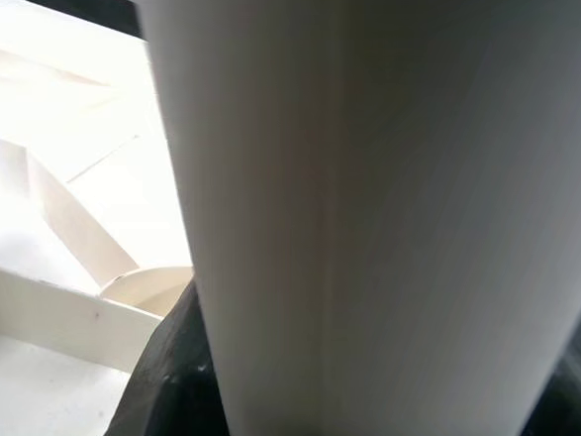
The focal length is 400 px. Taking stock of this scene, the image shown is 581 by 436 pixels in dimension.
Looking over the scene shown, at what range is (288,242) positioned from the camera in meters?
0.048

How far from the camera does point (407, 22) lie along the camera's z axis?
35 millimetres

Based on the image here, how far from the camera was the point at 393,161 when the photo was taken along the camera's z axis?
4.1 cm

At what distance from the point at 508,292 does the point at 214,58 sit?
1.76 inches

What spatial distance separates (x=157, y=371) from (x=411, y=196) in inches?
1.72

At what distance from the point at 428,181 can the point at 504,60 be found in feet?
0.044

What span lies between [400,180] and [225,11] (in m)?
0.024

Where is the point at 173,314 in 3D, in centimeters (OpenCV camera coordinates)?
(-1.9, 1.6, 6.7)

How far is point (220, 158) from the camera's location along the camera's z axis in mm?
46

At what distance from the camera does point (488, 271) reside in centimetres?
4.8

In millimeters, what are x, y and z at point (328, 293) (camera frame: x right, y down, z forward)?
(5, 9, 50)

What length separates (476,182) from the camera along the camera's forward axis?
0.138 feet

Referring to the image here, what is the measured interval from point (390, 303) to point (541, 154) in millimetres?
24

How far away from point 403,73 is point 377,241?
1.8cm

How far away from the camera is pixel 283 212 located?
4.6 centimetres

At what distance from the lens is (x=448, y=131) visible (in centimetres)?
3.9

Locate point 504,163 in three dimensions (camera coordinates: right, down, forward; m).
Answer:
(0.022, -0.006, 0.041)

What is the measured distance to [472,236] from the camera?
45 millimetres
